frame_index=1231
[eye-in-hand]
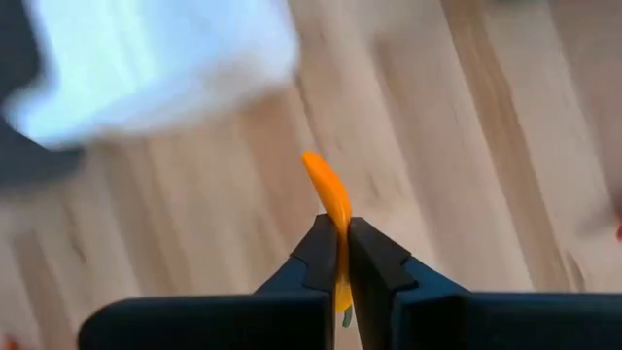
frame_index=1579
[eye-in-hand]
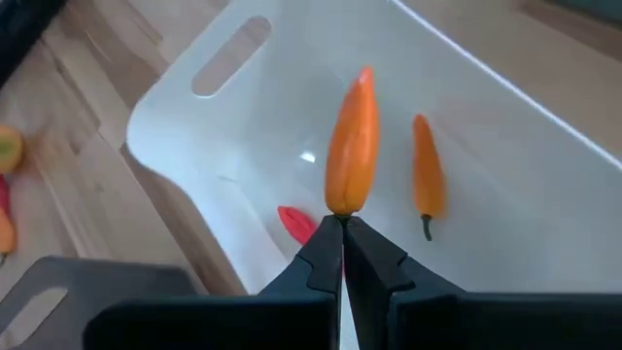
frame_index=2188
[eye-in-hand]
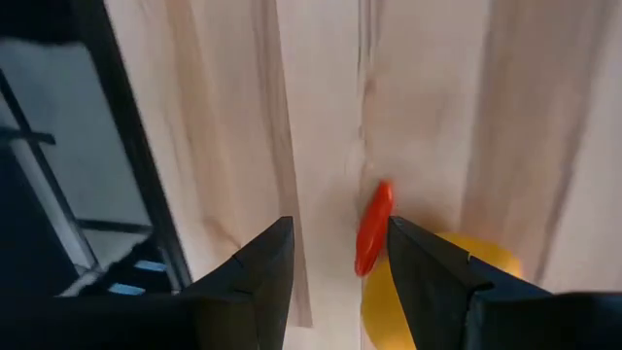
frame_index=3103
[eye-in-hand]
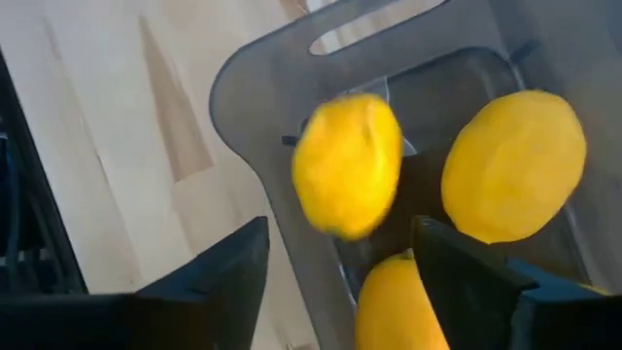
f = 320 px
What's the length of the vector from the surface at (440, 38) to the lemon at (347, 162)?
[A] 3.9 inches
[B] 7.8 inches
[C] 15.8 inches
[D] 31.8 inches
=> [A]
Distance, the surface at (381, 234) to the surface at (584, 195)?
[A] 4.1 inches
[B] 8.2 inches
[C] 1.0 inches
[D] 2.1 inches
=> [A]
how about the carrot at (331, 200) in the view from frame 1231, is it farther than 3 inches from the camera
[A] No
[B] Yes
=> [B]
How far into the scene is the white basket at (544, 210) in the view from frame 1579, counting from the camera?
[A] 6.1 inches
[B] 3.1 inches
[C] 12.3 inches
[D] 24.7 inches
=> [A]
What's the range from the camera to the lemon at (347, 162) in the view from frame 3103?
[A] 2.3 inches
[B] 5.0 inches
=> [B]
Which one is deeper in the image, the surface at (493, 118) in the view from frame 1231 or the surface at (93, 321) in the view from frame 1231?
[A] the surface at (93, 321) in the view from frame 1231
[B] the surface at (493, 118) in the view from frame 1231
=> [B]
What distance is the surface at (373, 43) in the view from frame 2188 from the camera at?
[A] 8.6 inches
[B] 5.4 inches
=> [B]
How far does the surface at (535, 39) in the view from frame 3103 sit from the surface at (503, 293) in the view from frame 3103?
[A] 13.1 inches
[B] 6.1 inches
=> [B]
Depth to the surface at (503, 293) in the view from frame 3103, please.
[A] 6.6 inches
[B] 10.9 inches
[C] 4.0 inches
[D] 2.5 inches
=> [D]
